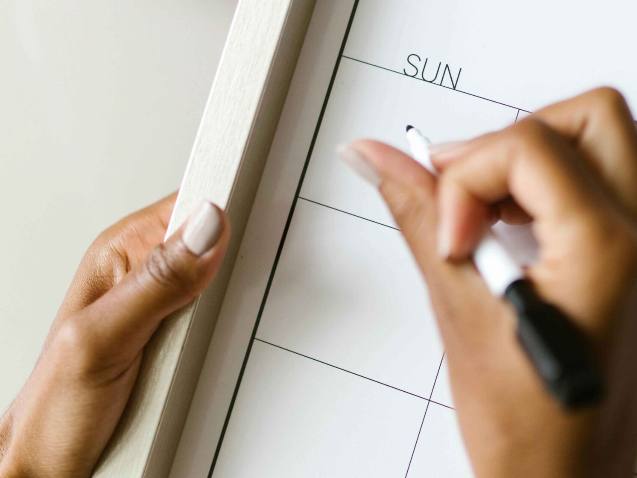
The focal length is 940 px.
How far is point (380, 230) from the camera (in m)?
0.415
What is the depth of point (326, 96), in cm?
41.9
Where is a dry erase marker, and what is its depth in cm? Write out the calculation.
Pixel: (532, 312)
Endpoints: (407, 127), (591, 404)
Span in the image = sqrt((591 - 407)**2 + (404 - 127)**2) = 333 px
True span ~ 11.5 cm
Distance = focal length * true span / span in the image = 940 * 11.5 / 333 = 32.5 cm
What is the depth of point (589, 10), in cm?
40.7
